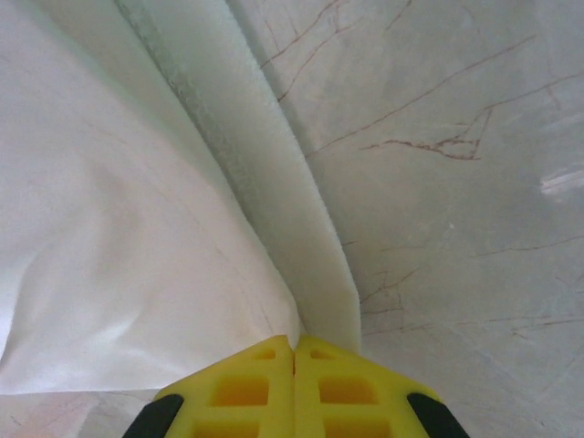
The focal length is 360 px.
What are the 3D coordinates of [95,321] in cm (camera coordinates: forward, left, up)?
(12.9, 7.0, -3.7)

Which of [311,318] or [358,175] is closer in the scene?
[358,175]

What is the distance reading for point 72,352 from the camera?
0.146 metres

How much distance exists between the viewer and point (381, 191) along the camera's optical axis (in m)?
0.079

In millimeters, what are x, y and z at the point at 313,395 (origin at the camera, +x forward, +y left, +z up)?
(63, -5, -31)

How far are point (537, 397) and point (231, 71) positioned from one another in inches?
4.48

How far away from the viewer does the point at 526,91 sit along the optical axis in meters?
0.062

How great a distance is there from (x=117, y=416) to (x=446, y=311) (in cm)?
17.2

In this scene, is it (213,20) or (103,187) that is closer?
(213,20)

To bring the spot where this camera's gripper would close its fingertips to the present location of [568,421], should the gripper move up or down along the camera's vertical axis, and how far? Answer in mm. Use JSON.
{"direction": "down", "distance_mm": 19}

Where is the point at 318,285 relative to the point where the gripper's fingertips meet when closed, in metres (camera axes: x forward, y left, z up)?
(0.002, -0.007, 0.018)

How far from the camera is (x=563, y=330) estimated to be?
0.083 meters

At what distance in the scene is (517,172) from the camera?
69 mm

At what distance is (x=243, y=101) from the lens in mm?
78

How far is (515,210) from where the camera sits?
7.2cm

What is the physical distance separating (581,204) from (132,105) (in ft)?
0.317

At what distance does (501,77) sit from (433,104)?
0.038 feet

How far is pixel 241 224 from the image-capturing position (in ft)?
0.298

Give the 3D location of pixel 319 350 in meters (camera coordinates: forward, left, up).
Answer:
(0.081, -0.007, -0.030)

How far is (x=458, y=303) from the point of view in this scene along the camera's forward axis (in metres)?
0.088

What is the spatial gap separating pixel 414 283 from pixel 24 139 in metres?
0.113

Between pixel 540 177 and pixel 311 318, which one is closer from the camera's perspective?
pixel 540 177

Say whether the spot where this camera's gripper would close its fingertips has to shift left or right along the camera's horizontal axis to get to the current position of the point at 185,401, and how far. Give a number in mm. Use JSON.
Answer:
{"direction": "left", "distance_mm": 19}

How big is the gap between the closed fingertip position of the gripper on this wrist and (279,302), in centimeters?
1.4

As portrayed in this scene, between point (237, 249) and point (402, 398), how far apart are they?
5.3cm
